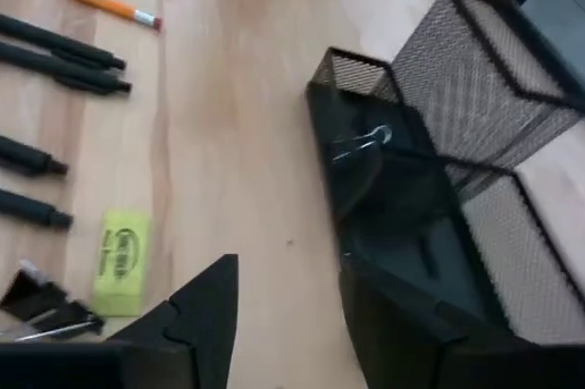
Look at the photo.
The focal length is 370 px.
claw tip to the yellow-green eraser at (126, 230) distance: 97 millimeters
